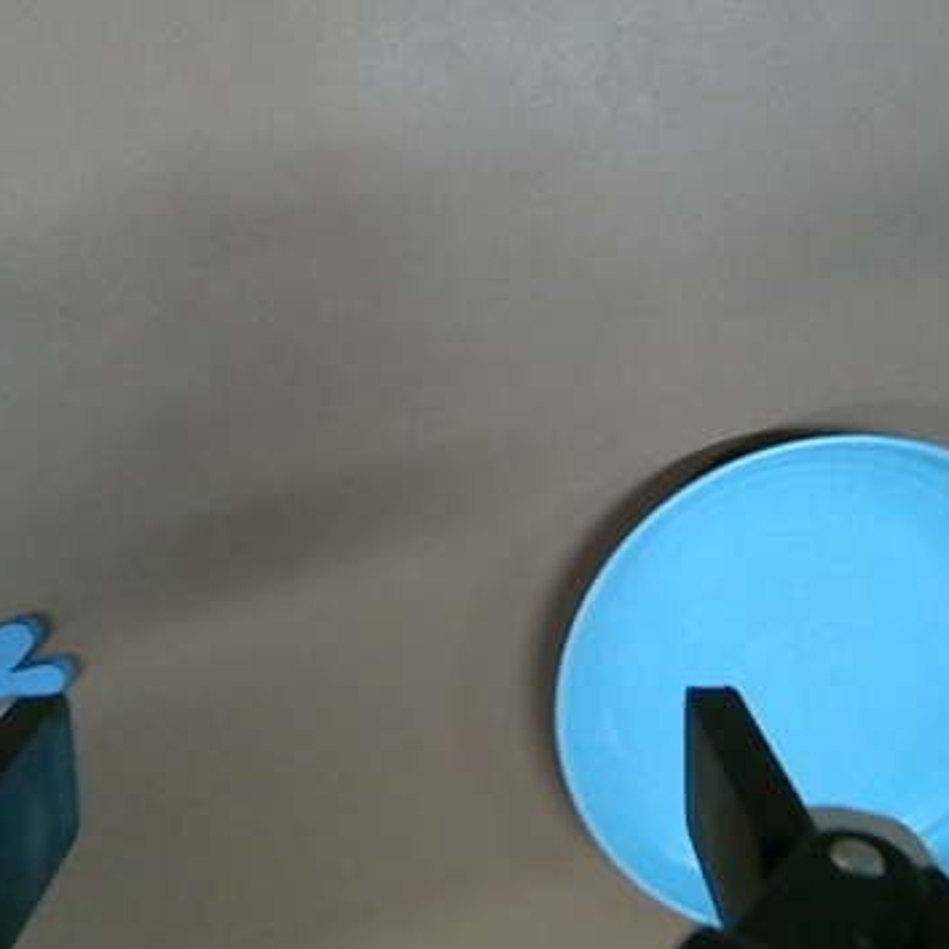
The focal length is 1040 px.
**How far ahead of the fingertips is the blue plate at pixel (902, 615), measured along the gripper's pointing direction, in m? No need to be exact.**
About 0.21 m

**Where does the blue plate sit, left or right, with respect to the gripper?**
Right

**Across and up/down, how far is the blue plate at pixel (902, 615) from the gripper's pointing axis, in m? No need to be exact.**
Right by 0.18 m / down by 0.07 m

